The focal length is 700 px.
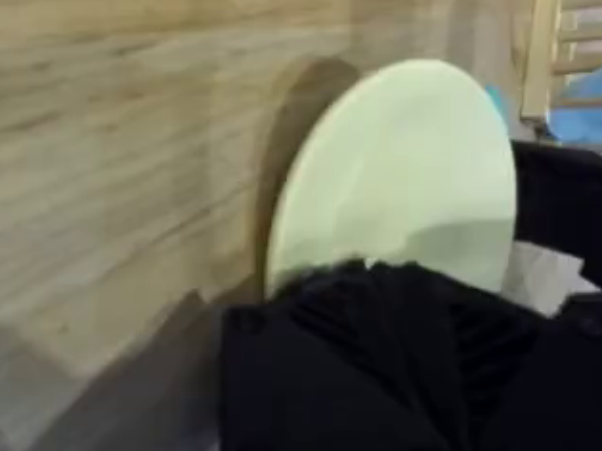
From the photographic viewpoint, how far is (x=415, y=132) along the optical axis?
215 mm

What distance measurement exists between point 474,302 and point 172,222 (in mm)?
73

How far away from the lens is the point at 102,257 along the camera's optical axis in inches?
5.22

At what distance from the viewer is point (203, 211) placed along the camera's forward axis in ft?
0.535

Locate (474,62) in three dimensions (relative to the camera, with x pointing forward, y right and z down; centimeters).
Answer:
(37.5, 8.8, -8.4)

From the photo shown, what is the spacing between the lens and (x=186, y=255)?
0.157 meters

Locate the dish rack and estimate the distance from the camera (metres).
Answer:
(572, 29), 0.510 metres

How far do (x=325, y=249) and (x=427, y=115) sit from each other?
52 millimetres

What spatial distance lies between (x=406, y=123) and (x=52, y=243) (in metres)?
0.123

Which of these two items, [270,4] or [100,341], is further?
[270,4]

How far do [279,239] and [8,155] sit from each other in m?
0.091

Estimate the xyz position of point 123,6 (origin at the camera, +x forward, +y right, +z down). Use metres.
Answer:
(0.135, -0.035, -0.044)

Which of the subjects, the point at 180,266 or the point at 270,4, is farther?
the point at 270,4

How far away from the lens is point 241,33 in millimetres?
174

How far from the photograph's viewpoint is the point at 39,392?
0.391 feet

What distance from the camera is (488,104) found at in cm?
22.7

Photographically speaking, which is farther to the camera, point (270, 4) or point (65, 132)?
point (270, 4)

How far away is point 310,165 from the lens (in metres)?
0.198
